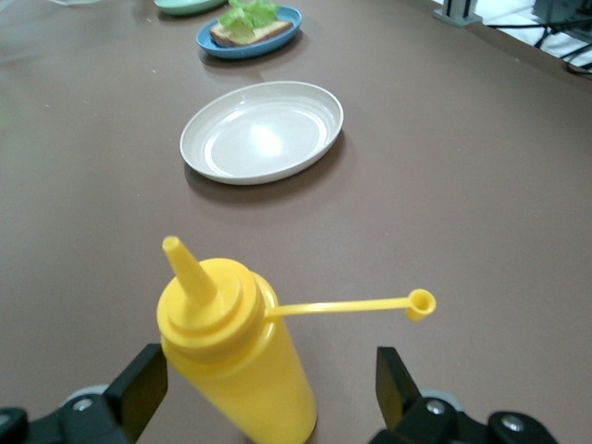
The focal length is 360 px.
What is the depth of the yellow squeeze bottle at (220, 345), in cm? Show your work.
Physical size ≈ 4.2 cm
Opposite edges: (171, 364), (283, 322)
Size in the image = √((283 − 171)² + (364 − 322)²) = 120 px
Distance = focal length × physical size ÷ size in the image = 360 × 4.2 ÷ 120 = 12.6 cm
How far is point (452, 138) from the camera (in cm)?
39.9
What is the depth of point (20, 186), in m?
0.467
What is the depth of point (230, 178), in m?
0.372
